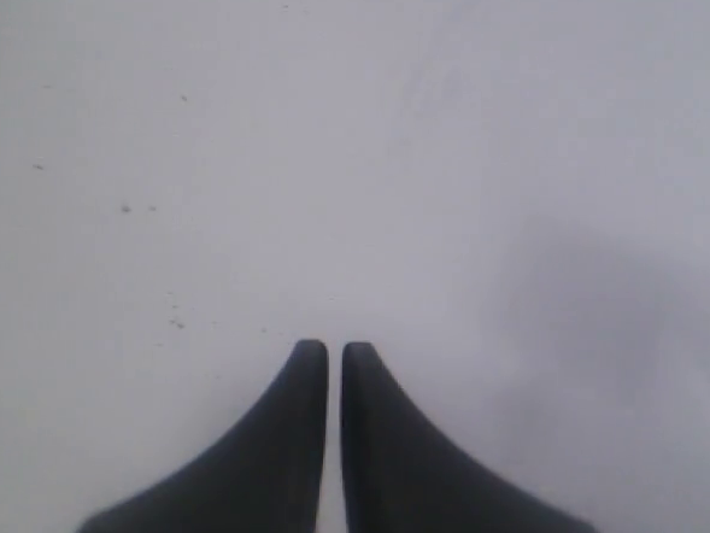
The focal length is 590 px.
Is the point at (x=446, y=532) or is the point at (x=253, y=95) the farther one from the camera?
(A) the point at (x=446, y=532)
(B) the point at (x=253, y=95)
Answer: (B) the point at (x=253, y=95)
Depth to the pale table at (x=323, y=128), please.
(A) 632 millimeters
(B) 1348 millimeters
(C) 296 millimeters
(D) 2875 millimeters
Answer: (A) 632 millimeters
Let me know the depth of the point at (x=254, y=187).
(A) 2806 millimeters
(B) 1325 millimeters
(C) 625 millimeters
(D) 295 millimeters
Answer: (C) 625 millimeters
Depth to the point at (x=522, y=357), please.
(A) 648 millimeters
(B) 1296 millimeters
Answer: (A) 648 millimeters
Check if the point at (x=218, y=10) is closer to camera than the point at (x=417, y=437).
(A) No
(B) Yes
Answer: (A) No
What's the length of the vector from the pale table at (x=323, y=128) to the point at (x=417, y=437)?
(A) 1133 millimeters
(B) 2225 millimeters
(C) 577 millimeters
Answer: (C) 577 millimeters
